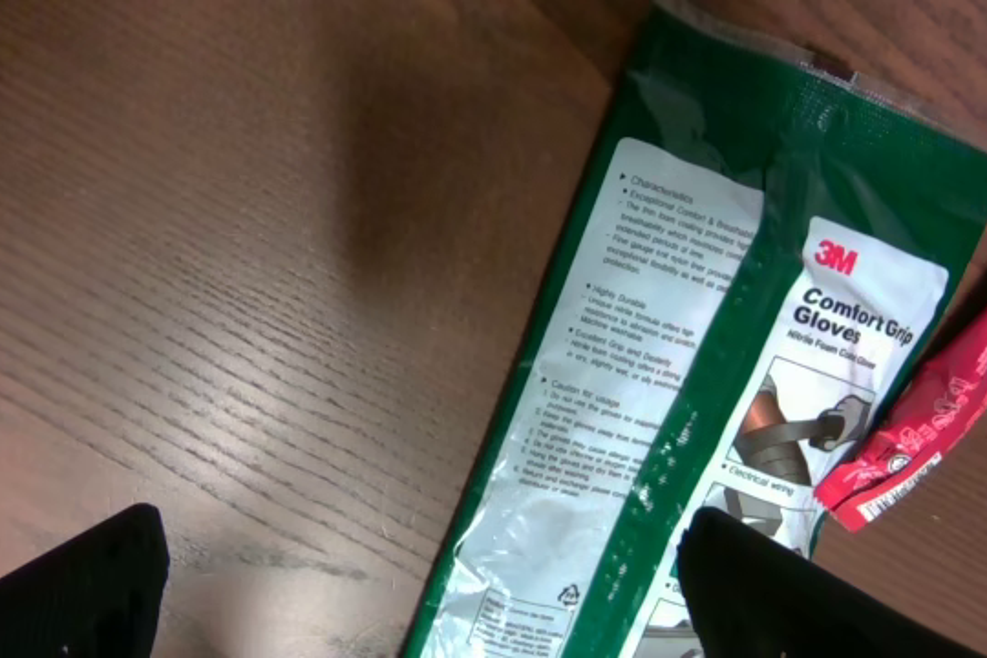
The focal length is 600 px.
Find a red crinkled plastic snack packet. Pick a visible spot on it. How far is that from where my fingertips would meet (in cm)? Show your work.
Where the fingertips would meet: pixel (413, 539), depth ≈ 9.5 cm
Red crinkled plastic snack packet: pixel (949, 395), depth ≈ 20.1 cm
Ahead = object depth − fingertip depth = 20.1 − 9.5 = 10.6 cm
Right of the fingertips ≈ 18.3 cm
Down from the fingertips ≈ -1.1 cm
Straight-line distance = √(ahead² + right² + down²) = √(10.6² + 18.3² + (-1.1)²) = 21.2 cm
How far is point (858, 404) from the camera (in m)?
0.201
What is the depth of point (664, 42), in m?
0.182
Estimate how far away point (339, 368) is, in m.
0.201
